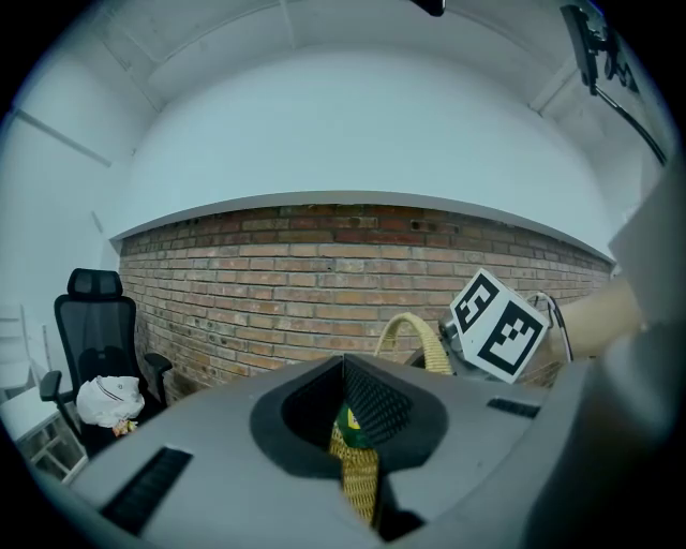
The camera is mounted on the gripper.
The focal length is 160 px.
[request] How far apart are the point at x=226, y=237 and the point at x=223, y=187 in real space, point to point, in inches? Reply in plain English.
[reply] Taking depth into account, the point at x=226, y=237 and the point at x=223, y=187 are 9.1 inches apart.
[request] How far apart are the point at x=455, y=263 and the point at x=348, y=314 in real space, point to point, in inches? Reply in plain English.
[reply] Taking depth into account, the point at x=455, y=263 and the point at x=348, y=314 are 19.2 inches apart.
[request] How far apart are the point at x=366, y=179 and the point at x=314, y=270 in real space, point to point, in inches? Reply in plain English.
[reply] Taking depth into account, the point at x=366, y=179 and the point at x=314, y=270 are 14.8 inches apart.
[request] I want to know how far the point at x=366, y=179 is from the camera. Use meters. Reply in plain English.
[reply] From the viewpoint of this photo, the point at x=366, y=179 is 0.487 meters away.
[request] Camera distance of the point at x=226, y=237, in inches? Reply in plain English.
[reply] Looking through the camera, the point at x=226, y=237 is about 25.7 inches away.
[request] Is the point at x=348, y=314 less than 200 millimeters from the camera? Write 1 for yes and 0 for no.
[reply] 0
